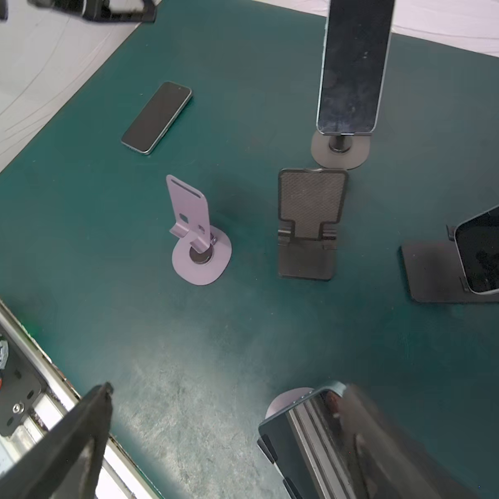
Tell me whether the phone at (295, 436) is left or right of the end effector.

right

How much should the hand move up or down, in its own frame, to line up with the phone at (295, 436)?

12.9 cm down

